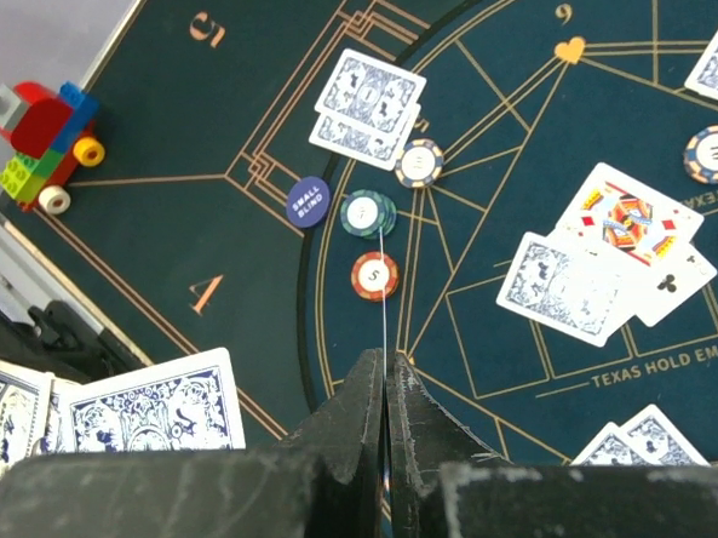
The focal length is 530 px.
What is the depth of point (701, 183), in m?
0.393
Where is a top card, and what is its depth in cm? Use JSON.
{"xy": [371, 91], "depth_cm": 47.3}
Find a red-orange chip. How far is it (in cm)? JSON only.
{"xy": [374, 269], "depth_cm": 44.4}
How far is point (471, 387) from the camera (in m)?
0.425
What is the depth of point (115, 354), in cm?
52.8
